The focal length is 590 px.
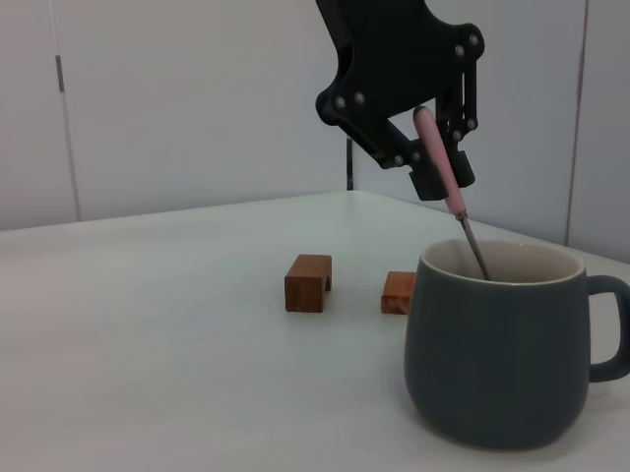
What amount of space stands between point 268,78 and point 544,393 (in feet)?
2.185

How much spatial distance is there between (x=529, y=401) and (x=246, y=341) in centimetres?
20.2

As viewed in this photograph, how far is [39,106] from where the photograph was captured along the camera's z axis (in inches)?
28.80

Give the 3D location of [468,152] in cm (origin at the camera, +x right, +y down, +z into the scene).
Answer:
(17.9, -10.4, 73.2)

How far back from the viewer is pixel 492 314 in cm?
26.6

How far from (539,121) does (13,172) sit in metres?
0.619

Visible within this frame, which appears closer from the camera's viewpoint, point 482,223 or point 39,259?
point 39,259

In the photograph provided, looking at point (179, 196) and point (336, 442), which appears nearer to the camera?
point (336, 442)

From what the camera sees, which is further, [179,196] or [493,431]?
[179,196]

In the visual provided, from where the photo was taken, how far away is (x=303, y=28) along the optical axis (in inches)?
33.30

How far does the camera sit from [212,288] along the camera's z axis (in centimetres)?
51.6

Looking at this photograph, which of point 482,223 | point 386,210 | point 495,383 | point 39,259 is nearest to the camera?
point 495,383

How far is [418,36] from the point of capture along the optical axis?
0.287m

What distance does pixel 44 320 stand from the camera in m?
0.453

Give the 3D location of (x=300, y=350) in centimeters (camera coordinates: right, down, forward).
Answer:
(-1.4, 7.6, 39.8)

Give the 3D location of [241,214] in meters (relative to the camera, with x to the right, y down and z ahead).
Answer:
(-0.106, -0.030, 0.793)

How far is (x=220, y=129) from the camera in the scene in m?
0.832

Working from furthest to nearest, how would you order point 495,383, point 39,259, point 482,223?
point 482,223 > point 39,259 > point 495,383

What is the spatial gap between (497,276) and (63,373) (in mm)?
267

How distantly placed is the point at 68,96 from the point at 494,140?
1.700ft

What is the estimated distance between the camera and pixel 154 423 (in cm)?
31.6

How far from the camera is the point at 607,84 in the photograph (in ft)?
1.846

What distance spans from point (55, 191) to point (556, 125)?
1.967 ft
